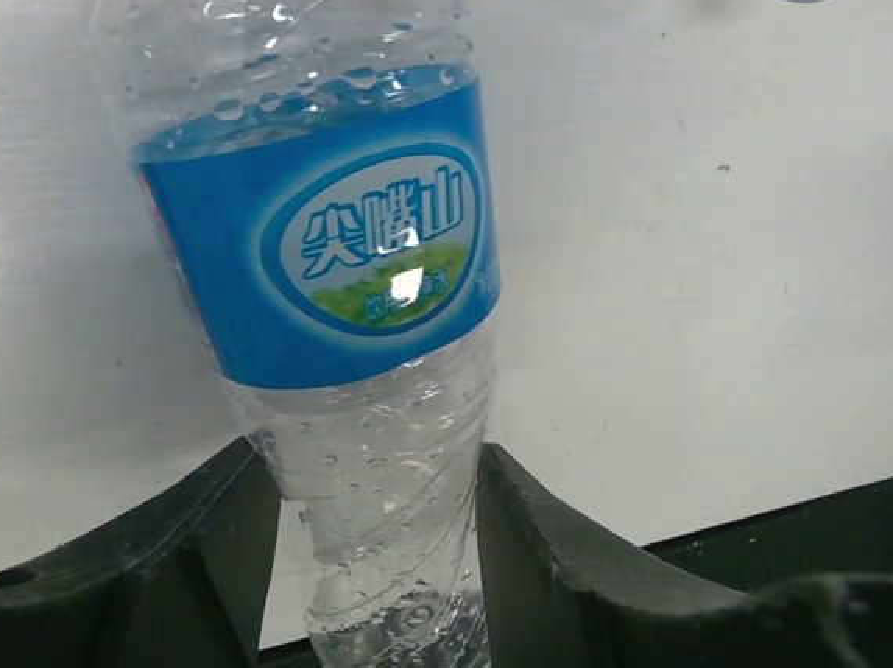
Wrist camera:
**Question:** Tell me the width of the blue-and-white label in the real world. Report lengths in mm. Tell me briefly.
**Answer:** About 50 millimeters.

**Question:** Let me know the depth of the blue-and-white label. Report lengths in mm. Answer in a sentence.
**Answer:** The blue-and-white label sits about 98 millimeters away.

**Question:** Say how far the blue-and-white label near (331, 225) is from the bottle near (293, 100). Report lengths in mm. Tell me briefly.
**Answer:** roughly 18 millimeters

